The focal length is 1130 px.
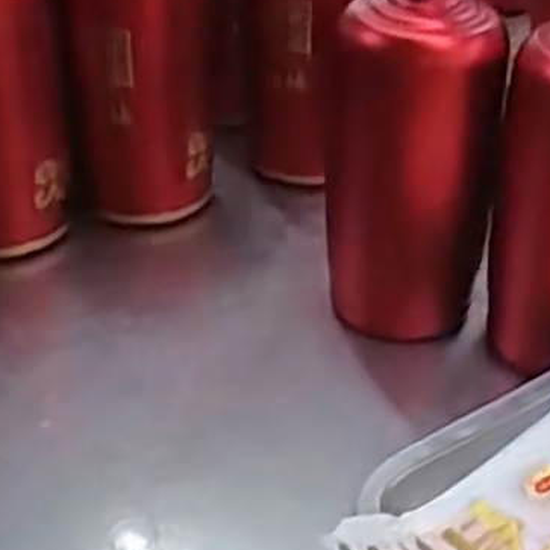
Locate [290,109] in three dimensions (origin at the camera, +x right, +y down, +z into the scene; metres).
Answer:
(0.009, -0.101, 0.688)

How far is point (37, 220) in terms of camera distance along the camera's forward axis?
640 millimetres

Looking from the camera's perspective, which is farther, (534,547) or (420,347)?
(420,347)

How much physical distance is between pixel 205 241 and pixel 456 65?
22.4cm

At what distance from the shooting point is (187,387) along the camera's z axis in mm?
553

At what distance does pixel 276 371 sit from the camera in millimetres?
568

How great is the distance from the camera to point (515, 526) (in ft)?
1.512

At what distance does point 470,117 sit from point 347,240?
0.103 metres

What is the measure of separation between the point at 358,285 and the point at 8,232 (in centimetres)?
19.8

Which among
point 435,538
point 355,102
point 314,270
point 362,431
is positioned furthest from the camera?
point 314,270

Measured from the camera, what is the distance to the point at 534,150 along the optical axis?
20.27 inches

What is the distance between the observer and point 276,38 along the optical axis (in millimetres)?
781

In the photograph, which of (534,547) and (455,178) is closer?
(534,547)

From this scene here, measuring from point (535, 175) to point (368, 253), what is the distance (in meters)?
0.104

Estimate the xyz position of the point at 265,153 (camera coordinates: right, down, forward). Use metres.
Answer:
(-0.006, -0.076, 0.706)

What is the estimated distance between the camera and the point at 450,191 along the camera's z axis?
55.2 centimetres

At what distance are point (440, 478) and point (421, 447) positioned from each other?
15mm

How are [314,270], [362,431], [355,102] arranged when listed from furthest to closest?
[314,270], [355,102], [362,431]

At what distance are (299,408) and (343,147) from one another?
135 mm

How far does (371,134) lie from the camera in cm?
55.9

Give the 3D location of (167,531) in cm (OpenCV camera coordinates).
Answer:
(-4.3, 10.3, 47.1)

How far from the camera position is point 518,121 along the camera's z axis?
1.693 feet

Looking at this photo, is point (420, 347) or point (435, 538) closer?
point (435, 538)
